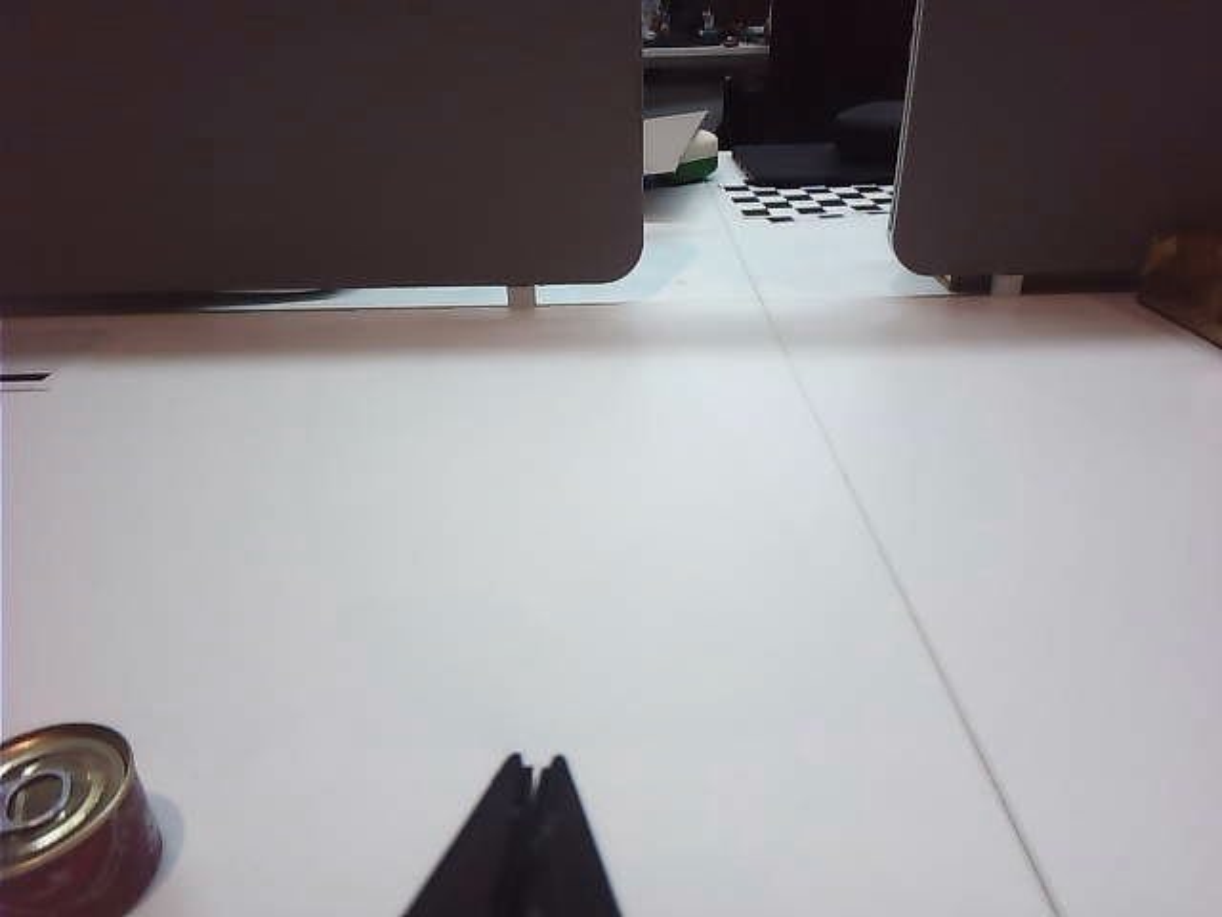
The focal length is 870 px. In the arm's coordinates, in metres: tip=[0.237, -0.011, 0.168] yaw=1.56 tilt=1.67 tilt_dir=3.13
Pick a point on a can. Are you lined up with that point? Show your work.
Can: pixel (79, 830)
Going straight down, the gripper lands: below the picture
Error right in the picture ≈ -0.142 m
Error up in the picture ≈ 0.095 m
Picture right, in the arm's axes = (cos(yaw), sin(yaw)) = (cos(1.56), sin(1.56)) = (0.011, 1.000)
Picture up, in the arm's axes = (-sin(yaw), cos(yaw)) = (-1.000, 0.011)
Move = error right × picture right + error up × picture up = -0.142 × (0.011, 1.000) + 0.095 × (-1.000, 0.011) = (-0.097, -0.141) m
Goal = tip + move = (0.237, -0.011) + (-0.097, -0.141) = (0.140, -0.152) m
Length of the move = √((-0.097)² + (-0.141)²) = 0.171 m
Lined up (within 0.02 m)? 0.171 ≥ 0.02, so no
